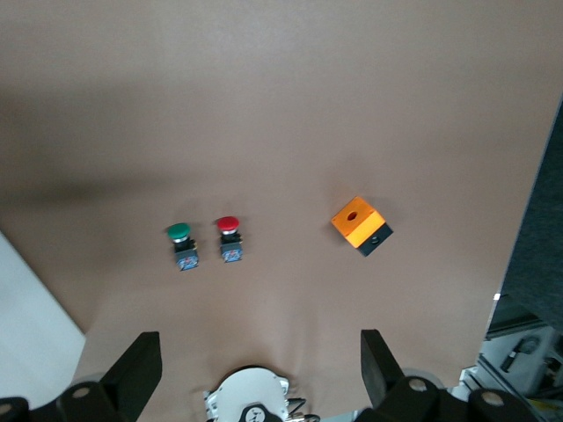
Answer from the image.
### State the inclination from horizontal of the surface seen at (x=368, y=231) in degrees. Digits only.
2

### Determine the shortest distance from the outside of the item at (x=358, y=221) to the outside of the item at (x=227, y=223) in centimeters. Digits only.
18

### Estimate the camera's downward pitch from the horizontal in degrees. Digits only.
62

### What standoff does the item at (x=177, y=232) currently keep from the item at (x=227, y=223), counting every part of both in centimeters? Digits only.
4

